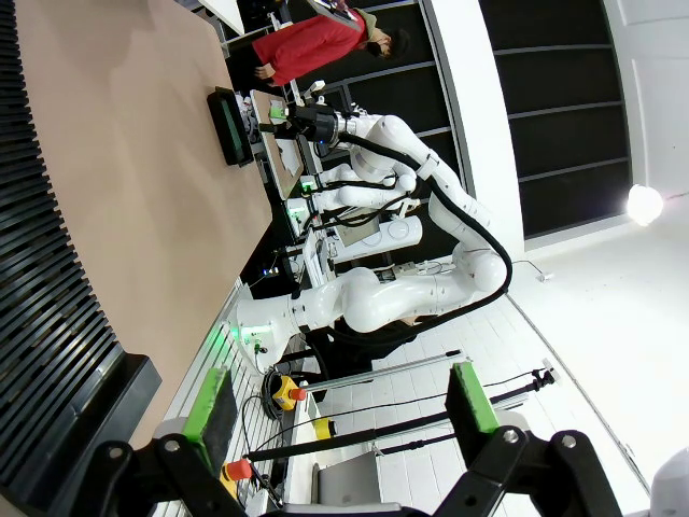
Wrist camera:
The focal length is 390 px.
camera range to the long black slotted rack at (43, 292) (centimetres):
22.3
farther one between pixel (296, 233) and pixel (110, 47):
pixel (296, 233)
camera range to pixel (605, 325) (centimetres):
325.9
